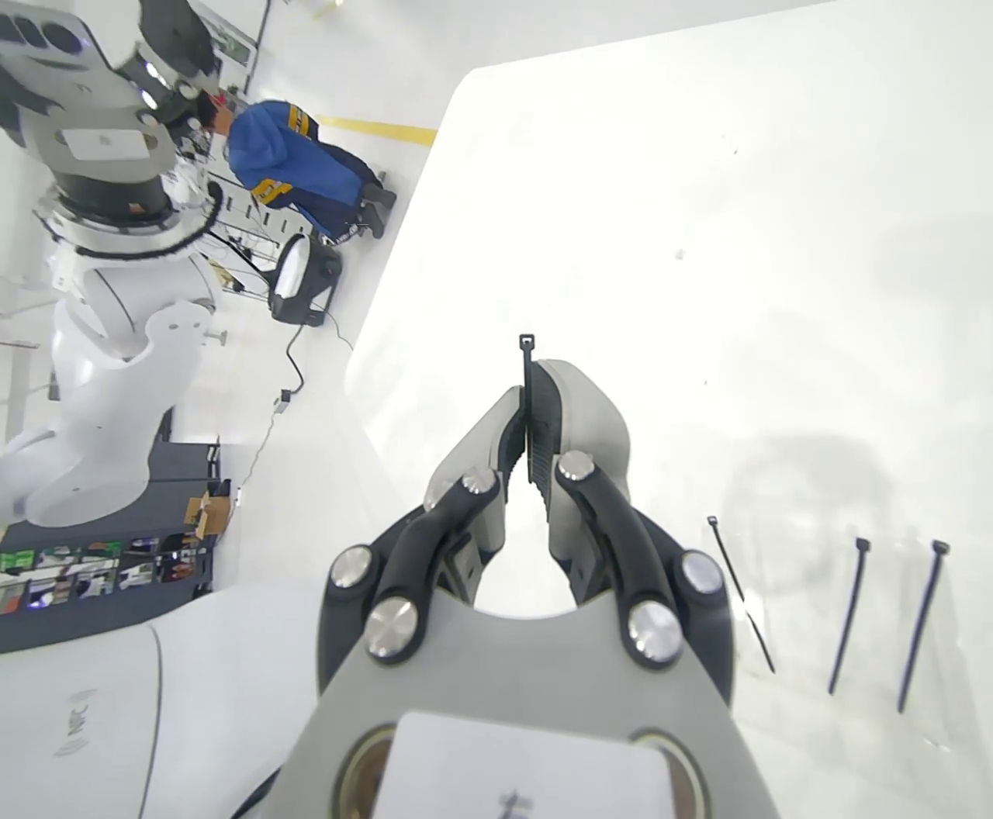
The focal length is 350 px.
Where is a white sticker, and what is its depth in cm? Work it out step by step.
Pixel: (535, 755)
Edge pixels: (386, 765), (669, 765)
Span in pixels = 669 - 386 = 283 px
Real span ~ 3.6 cm
Depth = focal length * real span / span in pixels = 350 * 3.6 / 283 = 4.5 cm
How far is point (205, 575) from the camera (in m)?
3.595
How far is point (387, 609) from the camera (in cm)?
5.8
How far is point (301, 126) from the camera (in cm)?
168.9
